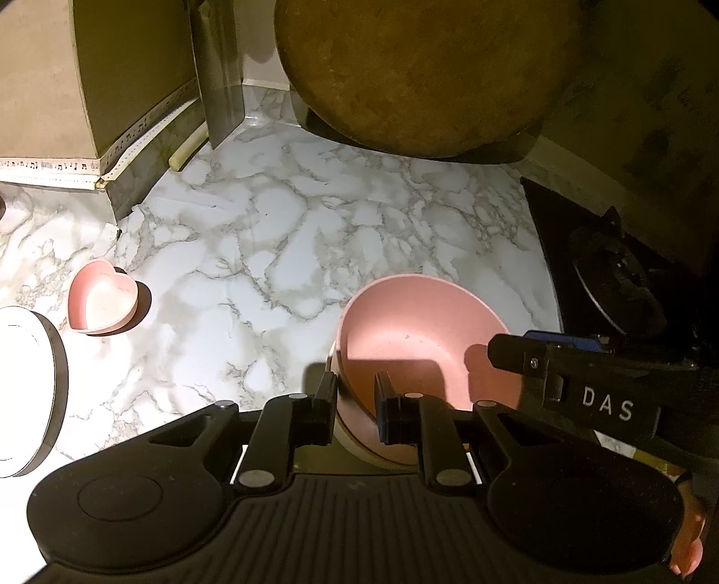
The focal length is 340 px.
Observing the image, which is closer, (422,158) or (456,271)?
(456,271)

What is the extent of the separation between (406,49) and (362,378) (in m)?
0.351

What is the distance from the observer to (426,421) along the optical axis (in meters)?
0.084

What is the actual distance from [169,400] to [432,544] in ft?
0.764

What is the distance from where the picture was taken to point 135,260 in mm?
270

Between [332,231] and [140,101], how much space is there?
10.18 inches

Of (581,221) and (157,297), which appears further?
(581,221)

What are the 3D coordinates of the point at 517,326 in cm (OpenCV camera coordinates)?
(17.3, 2.9, 33.1)

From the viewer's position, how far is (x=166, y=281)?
0.266 m

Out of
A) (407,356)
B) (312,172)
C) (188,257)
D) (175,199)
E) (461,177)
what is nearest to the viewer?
(407,356)

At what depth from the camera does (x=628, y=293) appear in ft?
1.187

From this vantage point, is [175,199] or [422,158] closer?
[175,199]

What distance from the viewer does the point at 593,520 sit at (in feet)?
0.129

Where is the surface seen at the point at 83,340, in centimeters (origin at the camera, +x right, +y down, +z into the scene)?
(-23.2, 3.5, 21.7)

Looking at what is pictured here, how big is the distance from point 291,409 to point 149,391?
190 mm

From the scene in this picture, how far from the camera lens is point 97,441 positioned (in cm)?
18.1

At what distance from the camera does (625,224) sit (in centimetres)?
59.4

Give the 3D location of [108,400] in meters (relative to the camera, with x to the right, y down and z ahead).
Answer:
(-0.191, 0.078, 0.201)

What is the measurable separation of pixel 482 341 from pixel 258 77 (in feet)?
1.442

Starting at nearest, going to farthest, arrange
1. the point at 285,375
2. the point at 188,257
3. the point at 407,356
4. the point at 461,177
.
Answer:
1. the point at 407,356
2. the point at 285,375
3. the point at 188,257
4. the point at 461,177

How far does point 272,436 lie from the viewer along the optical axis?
0.247 feet

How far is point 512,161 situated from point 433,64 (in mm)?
291

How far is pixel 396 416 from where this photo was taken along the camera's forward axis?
101mm
